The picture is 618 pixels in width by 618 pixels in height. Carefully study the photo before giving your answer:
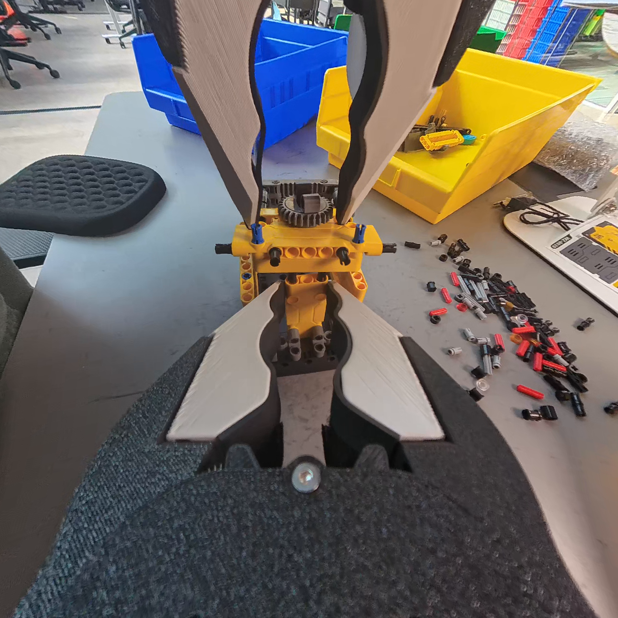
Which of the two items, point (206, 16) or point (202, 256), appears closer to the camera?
point (206, 16)

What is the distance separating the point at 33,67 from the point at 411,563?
469.2 centimetres

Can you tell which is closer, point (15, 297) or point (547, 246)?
point (15, 297)

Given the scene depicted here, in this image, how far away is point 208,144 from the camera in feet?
0.303

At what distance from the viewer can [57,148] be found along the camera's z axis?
1803mm

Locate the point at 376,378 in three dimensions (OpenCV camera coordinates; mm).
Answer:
(20, 21, 78)

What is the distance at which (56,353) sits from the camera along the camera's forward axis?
19.5cm

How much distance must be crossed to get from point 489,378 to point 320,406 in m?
0.131

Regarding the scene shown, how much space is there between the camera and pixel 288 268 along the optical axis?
12.9cm

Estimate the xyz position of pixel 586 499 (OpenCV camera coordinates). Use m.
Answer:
(0.165, 0.113, 0.154)

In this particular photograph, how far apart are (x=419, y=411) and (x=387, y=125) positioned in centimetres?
9.5

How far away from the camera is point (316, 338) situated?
169mm

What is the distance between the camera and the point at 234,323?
0.101 metres

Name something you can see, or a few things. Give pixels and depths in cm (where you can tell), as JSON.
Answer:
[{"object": "yellow bin", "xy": [501, 110], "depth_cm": 40.5}, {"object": "chair armrest", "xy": [73, 194], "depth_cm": 28.1}, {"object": "cable", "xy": [541, 214]}, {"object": "blue bin", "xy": [294, 77], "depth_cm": 37.0}, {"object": "gear", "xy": [306, 210], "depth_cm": 12.5}, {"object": "instruction sheet", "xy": [585, 254], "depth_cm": 27.2}]

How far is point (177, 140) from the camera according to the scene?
0.410 metres

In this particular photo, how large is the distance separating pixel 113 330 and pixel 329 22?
12.049ft

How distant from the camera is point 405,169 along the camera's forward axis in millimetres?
279
